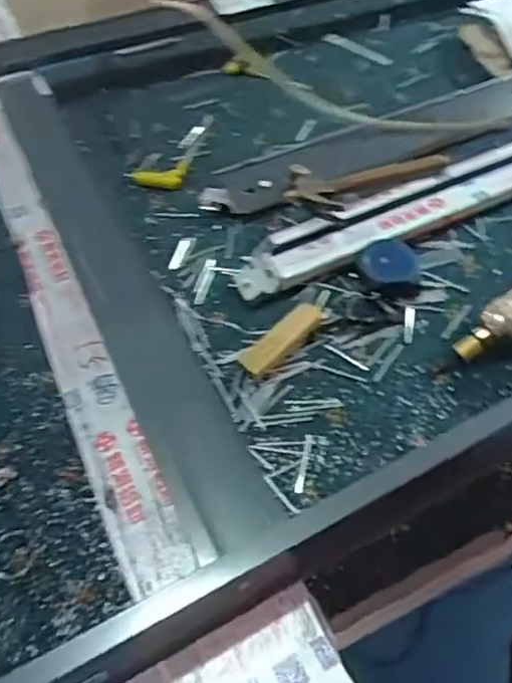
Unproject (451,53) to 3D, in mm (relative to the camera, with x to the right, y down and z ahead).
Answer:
(303, -446, 937)

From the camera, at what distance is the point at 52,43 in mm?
837

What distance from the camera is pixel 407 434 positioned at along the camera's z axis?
0.580 meters

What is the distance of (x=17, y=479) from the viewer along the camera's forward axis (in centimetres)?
58.1

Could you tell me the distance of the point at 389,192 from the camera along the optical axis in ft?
2.374

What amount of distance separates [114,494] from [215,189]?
0.402 m

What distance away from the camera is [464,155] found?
75.7cm

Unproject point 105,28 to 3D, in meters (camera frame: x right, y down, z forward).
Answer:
(-0.214, -0.446, 0.875)

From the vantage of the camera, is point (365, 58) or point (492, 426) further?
point (365, 58)

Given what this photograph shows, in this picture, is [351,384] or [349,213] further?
[349,213]

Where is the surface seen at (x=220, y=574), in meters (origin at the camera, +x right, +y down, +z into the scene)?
(-0.022, 0.147, 0.413)

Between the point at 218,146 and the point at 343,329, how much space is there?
1.122 feet

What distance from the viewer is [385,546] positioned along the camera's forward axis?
1.631ft

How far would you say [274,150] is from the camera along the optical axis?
31.76 inches

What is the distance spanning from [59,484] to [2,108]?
503mm

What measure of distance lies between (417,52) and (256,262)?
1.720 ft

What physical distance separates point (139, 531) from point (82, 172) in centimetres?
48.6

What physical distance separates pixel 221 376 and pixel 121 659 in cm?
27.4

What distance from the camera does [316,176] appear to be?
0.732m

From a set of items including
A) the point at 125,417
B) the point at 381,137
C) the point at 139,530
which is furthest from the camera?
the point at 381,137

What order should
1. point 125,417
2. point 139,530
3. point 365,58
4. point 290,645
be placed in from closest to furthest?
point 290,645, point 139,530, point 125,417, point 365,58

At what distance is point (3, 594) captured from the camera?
0.523 meters
